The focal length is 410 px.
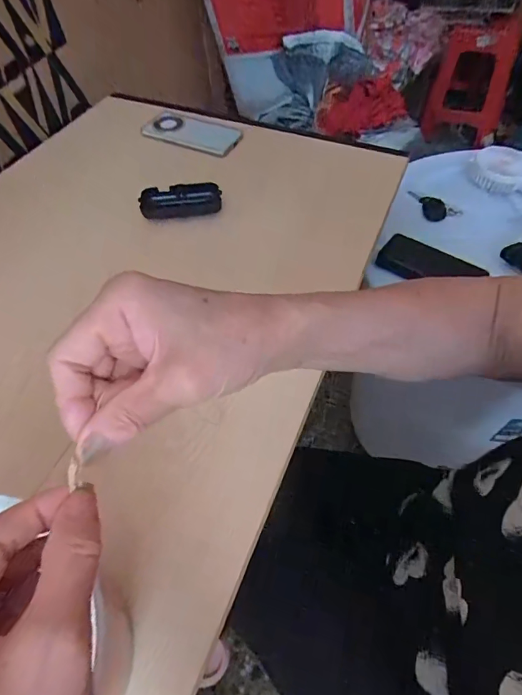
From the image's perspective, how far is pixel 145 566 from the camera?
1.110 feet

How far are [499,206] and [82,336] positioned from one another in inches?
31.39

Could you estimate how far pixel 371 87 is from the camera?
108.3 cm

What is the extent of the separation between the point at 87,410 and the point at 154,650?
0.728 ft

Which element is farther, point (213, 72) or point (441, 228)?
point (213, 72)

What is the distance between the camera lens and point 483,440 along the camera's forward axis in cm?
76.4

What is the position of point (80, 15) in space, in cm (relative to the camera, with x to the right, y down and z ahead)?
(-49.8, -91.7, 114.2)

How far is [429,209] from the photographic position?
29.66 inches

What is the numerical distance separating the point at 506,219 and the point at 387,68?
39.54 inches

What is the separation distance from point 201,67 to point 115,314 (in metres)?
1.28

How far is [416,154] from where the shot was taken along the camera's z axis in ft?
4.05

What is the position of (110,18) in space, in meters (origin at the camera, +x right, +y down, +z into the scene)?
(-0.409, -0.893, 1.122)

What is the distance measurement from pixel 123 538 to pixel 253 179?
597 mm

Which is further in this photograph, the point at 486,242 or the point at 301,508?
the point at 486,242

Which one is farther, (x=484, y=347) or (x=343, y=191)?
(x=343, y=191)

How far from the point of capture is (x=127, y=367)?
0.23 meters

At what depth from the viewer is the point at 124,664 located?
0.29m

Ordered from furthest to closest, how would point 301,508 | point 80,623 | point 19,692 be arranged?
1. point 301,508
2. point 80,623
3. point 19,692

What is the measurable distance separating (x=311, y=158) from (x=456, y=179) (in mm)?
309

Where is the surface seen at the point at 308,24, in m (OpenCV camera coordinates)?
(0.137, -0.924, 1.182)

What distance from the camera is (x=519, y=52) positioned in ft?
6.62

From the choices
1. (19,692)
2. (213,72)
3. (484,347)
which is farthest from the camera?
(213,72)

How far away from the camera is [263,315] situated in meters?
0.22
